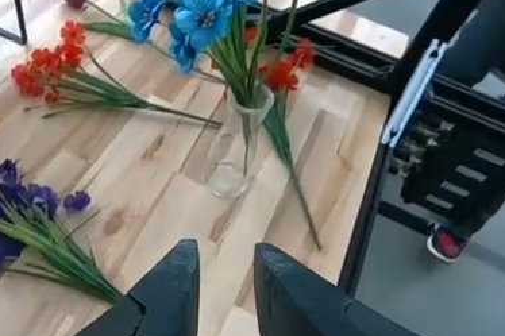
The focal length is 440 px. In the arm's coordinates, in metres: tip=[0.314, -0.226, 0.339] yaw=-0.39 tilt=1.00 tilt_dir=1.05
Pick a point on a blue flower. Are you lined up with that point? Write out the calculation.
Blue flower: pixel (203, 15)
Spot straight below the gripper: below the image
Gap right in the image ≈ 0.014 m
Gap up in the image ≈ 0.244 m
Image right, in the arm's axes = (cos(yaw), sin(yaw)) = (cos(-0.39), sin(-0.39)) = (0.925, -0.380)
Image up, in the arm's axes = (-sin(yaw), cos(yaw)) = (0.380, 0.925)
Move = gap right · image right + gap up · image up = 0.014 · (0.925, -0.380) + 0.244 · (0.380, 0.925) = (0.106, 0.220) m
Target = tip + move = (0.314, -0.226) + (0.106, 0.220) = (0.420, -0.006) m
Distance to move = √(0.106² + 0.220²) = 0.244 m
Lined up (within 0.02 m)? 0.244 ≥ 0.02, so no
